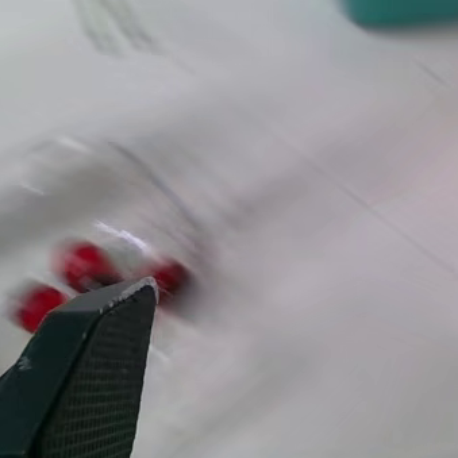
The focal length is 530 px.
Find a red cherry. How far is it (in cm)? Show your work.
Location: (84, 266)
Edges: (57, 274), (110, 257)
Size in pixels = √((110 - 57)² + (274 - 257)²) = 56 px
True size ≈ 3.4 cm
Depth = focal length × true size / size in pixels = 530 × 3.4 / 56 = 32.2 cm
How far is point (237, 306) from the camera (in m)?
0.325
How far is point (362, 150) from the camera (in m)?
0.407
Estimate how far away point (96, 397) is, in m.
0.071
